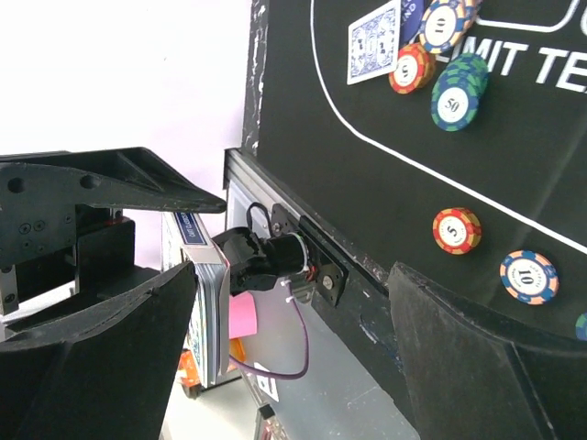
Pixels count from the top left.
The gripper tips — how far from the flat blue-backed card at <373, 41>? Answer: approximately 30.4 centimetres
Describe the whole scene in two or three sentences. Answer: A dark table printed with white lettering and a curved line holds several poker chips and a blue-patterned playing card. At the left, a black mechanical part is beside a narrow white item with a dark blue label, and two dark gripper fingers reach in from the bottom. Beyond the table edge there is a pale floor with a purple cable and some pink and orange items.
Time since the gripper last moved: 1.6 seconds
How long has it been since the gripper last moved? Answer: It has been 1.6 seconds since the gripper last moved.
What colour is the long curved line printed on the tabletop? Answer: White
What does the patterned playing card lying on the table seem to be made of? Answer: It seems to be made of thin coated paper or plastic.
